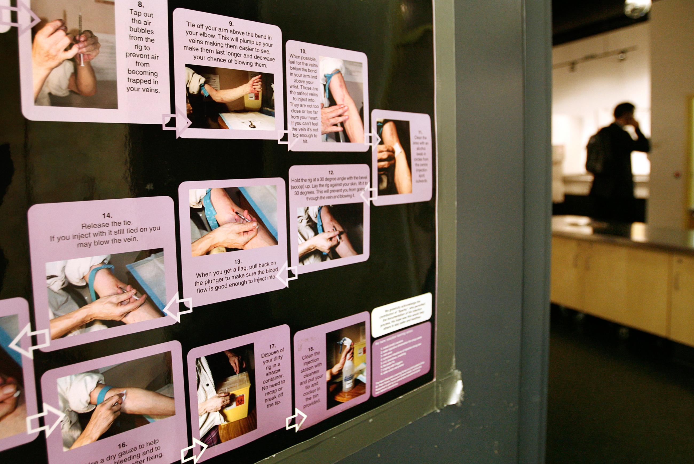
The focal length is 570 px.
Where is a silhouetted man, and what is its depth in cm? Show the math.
Position in the image: (615, 166)
Endpoints: (610, 219), (624, 103)
Apparent size = √((624 - 610)² + (219 - 103)²) = 117 px
Physical size ≈ 88.0 cm
Depth = focal length · physical size / apparent size = 570 · 88.0 / 117 = 428.7 cm
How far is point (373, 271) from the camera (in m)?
0.85
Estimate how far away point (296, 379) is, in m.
0.76
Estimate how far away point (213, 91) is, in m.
0.65
